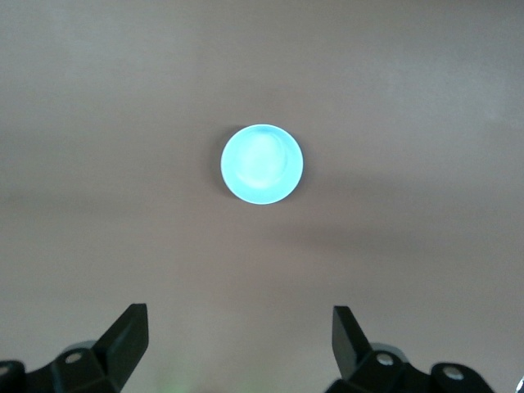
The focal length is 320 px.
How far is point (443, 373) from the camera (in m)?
0.10
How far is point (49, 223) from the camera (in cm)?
51.4
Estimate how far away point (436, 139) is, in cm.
51.3
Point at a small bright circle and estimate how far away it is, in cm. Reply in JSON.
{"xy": [262, 164], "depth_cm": 50.7}
